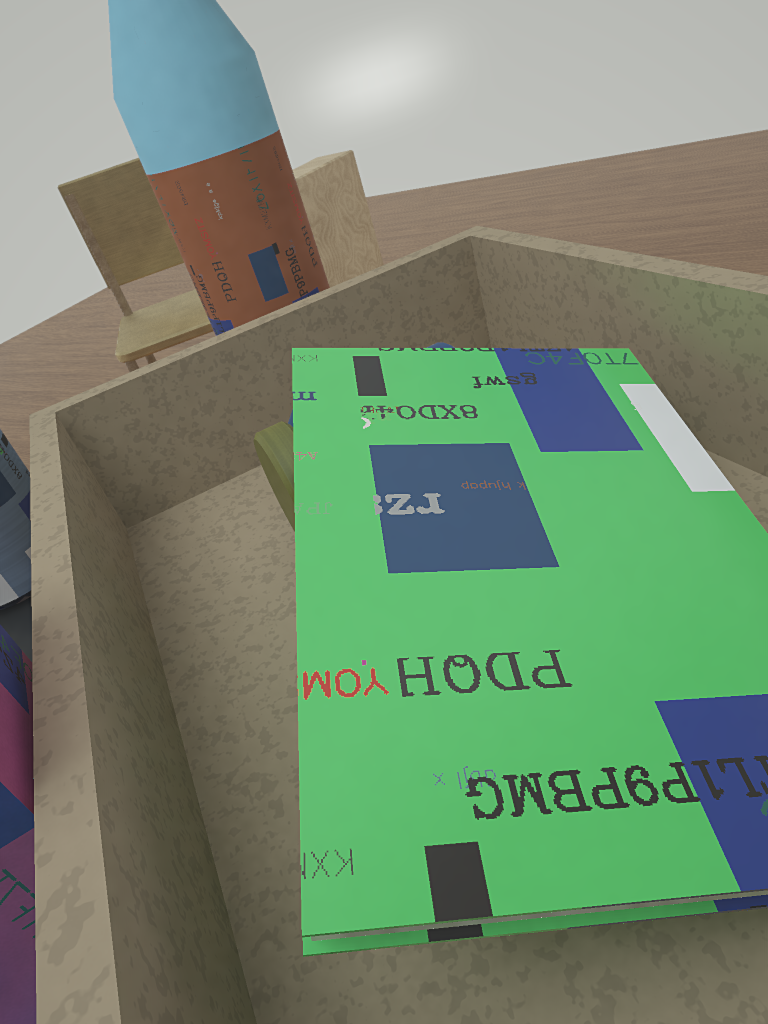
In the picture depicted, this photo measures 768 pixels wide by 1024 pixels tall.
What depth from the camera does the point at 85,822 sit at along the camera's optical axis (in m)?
0.128

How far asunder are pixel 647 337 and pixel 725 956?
0.223 metres

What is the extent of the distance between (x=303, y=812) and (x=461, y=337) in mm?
323

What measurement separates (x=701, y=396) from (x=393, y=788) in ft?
0.704

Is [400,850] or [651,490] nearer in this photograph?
[400,850]

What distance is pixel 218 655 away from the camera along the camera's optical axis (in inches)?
10.42

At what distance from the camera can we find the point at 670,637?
0.536 feet

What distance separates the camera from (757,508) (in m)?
0.250

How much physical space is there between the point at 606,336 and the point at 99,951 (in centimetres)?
29.1

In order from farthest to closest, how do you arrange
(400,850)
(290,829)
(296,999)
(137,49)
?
(137,49) → (290,829) → (296,999) → (400,850)

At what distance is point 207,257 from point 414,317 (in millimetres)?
117

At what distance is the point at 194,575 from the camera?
0.313 m

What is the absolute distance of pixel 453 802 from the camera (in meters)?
0.130

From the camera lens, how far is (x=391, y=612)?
0.164m

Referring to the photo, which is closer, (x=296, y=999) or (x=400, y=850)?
(x=400, y=850)

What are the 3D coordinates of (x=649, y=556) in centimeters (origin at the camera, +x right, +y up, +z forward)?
(7.2, -1.2, 18.4)

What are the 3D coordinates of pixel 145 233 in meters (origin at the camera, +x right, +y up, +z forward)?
(-0.715, 0.835, 2.043)

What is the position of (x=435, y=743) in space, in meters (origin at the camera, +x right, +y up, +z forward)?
(0.011, -0.047, 0.139)

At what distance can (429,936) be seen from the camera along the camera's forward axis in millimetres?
122

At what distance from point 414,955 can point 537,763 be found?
0.210 ft

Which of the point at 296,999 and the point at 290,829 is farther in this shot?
the point at 290,829

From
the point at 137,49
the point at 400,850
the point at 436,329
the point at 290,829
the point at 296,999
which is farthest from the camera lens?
the point at 436,329

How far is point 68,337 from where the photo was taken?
406.9 centimetres
